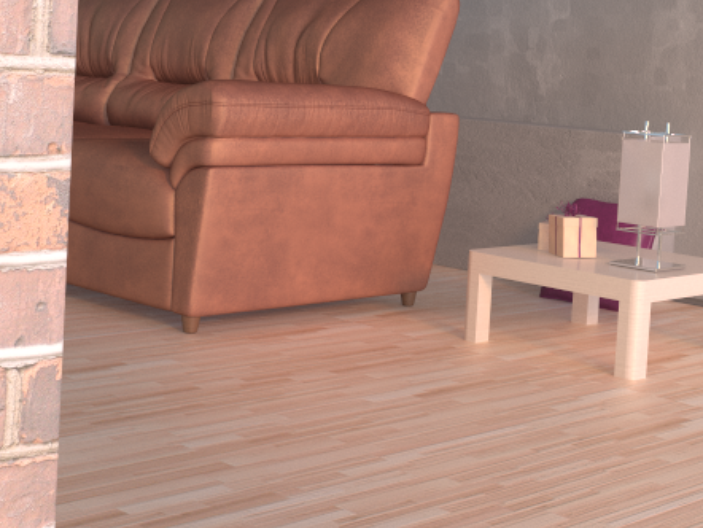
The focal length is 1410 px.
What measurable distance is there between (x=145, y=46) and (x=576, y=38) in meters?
1.48

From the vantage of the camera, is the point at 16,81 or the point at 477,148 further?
the point at 477,148

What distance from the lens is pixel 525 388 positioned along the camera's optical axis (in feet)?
10.7

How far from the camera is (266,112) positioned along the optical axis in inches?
140

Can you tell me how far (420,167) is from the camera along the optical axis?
4.05m

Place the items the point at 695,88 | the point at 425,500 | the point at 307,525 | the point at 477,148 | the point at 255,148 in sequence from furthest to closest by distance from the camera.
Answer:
the point at 477,148 > the point at 695,88 > the point at 255,148 > the point at 425,500 > the point at 307,525

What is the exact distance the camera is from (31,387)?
0.90m

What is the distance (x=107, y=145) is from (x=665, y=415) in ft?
5.63

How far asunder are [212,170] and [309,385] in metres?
0.67

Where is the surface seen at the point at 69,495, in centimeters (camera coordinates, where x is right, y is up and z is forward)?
(-46, -37, 232)

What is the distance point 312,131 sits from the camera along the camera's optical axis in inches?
145

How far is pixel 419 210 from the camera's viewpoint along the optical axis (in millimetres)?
4090

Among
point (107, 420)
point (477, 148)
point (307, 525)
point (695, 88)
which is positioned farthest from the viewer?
point (477, 148)

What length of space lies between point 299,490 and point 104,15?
302cm

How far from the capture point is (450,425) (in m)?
2.89

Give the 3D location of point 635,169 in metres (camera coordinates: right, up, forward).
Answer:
(0.72, 0.24, 3.54)

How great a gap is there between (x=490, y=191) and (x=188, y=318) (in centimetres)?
160

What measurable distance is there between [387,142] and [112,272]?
833mm

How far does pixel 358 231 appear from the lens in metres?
3.94

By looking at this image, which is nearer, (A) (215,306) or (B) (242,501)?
(B) (242,501)

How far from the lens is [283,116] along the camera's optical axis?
11.8 ft

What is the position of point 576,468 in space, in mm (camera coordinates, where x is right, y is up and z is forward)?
(415, -374, 2635)

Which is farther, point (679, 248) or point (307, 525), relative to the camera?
point (679, 248)
